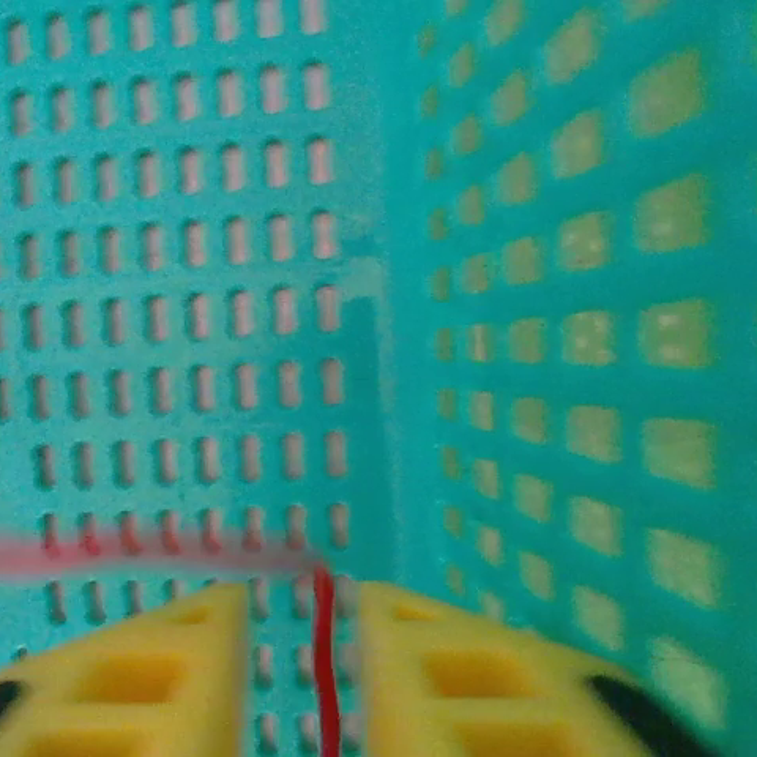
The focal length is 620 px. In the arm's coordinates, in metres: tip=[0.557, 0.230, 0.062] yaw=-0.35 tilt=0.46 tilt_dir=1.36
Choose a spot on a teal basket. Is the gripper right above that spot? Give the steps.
Teal basket: pixel (188, 237)
Spot straight below the gripper: (311, 548)
Gap right in the image ~ -0.025 m
Gap up in the image ~ 0.064 m
Image right, in the arm's axes = (cos(yaw), sin(yaw)) = (cos(-0.35), sin(-0.35)) = (0.939, -0.343)
Image up, in the arm's axes = (-sin(yaw), cos(yaw)) = (0.343, 0.939)
Move = gap right * image right + gap up * image up = -0.025 * (0.939, -0.343) + 0.064 * (0.343, 0.939) = (-0.002, 0.069) m
Target = tip + move = (0.557, 0.230) + (-0.002, 0.069) = (0.555, 0.299) m
Distance to move = sqrt((-0.002)**2 + 0.069**2) = 0.069 m
Lined up (within 0.02 m)? 0.069 >= 0.02, so no
